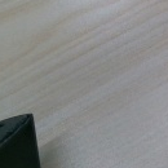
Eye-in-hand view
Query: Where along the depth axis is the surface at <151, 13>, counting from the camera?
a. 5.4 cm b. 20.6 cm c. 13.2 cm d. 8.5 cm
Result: c
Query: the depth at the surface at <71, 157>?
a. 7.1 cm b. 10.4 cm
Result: b
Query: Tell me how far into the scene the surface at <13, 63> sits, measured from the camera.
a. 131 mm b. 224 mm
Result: a
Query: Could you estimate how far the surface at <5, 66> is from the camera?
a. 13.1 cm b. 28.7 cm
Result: a
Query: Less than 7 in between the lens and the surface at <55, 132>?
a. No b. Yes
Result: b
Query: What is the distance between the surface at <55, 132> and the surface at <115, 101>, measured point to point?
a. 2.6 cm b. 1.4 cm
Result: a
